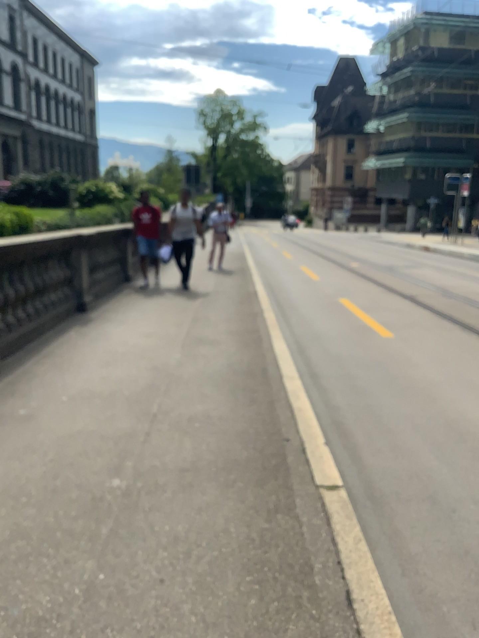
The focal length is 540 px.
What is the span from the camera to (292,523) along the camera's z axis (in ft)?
7.96

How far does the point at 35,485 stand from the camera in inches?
105

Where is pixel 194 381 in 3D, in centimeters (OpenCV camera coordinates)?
(-34, 54, 423)

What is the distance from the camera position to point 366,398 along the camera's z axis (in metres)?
4.25

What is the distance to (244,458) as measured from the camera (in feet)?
9.88

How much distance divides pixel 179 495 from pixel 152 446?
0.57 m

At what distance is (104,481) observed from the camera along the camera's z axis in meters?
2.73

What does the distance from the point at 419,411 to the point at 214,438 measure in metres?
1.71

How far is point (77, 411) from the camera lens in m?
3.56

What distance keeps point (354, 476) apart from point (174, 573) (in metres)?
1.33

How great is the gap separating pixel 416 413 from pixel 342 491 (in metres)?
1.50

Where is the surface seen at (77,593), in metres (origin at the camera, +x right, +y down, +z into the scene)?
(-0.59, 1.03, 1.97)

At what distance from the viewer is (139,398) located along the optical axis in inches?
150

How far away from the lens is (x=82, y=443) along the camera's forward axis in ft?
10.2

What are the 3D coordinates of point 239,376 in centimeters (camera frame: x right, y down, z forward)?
(1, 52, 440)

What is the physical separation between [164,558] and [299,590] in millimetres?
545

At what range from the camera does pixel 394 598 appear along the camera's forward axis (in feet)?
6.93

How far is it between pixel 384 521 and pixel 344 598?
2.31ft
